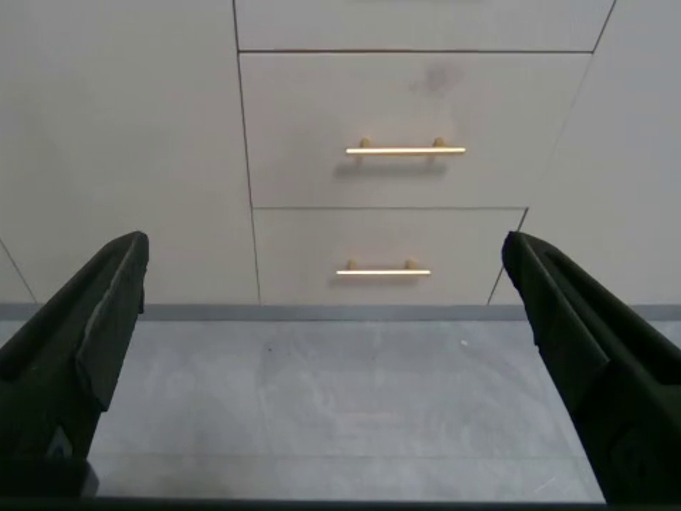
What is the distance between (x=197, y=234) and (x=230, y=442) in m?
0.341

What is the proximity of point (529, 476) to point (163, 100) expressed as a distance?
0.758m

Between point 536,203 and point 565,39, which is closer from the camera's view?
point 565,39

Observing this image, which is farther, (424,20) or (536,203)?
(536,203)

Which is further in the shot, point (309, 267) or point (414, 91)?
point (309, 267)

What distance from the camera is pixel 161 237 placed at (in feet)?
2.400

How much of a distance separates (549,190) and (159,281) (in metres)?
0.656

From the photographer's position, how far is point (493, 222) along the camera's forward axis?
2.513 feet

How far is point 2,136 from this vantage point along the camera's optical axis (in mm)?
582

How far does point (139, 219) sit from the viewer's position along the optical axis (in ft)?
2.302

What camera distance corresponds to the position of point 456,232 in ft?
2.538

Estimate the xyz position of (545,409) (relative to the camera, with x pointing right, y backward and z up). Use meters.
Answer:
(0.345, -0.825, -0.261)

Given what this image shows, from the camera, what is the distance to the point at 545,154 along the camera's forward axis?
68.3 cm

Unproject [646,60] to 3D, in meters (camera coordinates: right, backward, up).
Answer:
(0.369, -0.600, 0.237)

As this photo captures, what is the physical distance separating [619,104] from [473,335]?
0.474 meters

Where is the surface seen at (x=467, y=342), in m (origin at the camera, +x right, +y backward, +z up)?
(0.241, -0.920, -0.167)

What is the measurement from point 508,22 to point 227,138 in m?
0.364

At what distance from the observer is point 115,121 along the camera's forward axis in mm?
582

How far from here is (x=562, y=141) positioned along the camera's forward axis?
670 mm

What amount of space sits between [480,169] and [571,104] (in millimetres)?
135

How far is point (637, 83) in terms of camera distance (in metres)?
0.620
